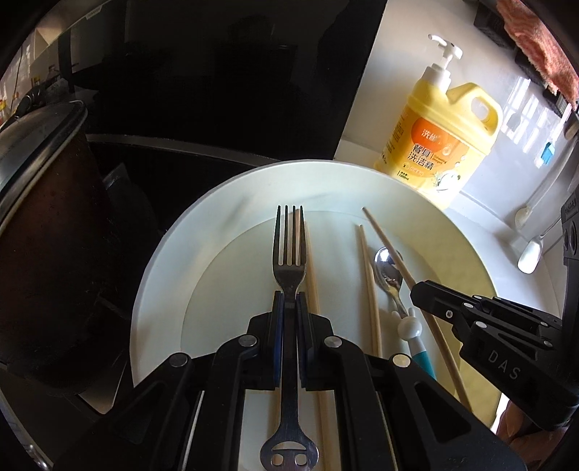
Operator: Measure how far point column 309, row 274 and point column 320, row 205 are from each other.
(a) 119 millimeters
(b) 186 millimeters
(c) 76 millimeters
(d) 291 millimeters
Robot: c
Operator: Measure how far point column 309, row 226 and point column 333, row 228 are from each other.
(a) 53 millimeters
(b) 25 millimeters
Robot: b
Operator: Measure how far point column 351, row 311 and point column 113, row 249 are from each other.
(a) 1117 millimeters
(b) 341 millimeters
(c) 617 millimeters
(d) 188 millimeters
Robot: d
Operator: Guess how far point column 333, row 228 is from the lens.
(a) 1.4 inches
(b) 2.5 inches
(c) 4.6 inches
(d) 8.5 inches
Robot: d
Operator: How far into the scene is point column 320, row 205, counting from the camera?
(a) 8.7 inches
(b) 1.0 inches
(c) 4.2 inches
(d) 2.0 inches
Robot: a
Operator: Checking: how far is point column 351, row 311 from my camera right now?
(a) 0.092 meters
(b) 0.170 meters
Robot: b
